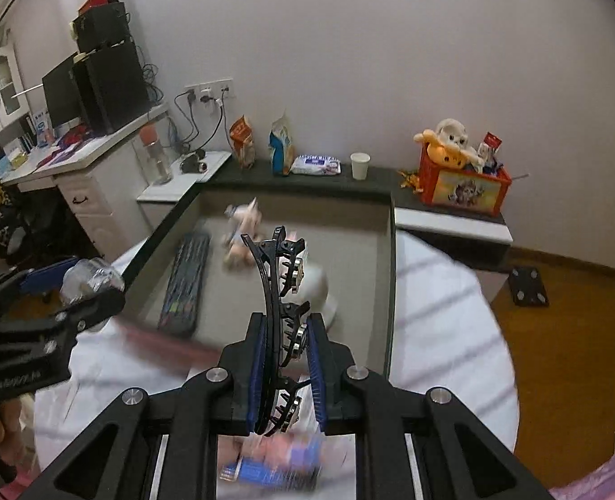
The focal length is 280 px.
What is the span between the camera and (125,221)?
96.5 centimetres

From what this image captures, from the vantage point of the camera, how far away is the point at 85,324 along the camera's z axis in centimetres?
11.0

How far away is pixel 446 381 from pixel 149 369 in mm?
297

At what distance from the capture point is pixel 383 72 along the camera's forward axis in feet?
2.78

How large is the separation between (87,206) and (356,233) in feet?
3.58

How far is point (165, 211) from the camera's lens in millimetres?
1021

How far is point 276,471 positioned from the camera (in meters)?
0.17

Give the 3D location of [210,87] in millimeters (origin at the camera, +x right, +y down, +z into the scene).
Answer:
(-401, -704, 990)

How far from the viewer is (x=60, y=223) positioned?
3.957 ft

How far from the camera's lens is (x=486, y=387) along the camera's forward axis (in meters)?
0.21

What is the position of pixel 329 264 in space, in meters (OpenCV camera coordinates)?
(0.026, 0.017, 0.329)

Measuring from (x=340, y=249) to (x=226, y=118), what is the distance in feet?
3.38

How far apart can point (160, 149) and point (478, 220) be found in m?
1.26

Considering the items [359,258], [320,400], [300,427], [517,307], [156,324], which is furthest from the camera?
[517,307]

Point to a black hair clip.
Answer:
[278,305]

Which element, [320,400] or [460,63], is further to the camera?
[460,63]

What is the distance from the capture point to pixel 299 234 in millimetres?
366

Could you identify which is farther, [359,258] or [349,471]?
[359,258]
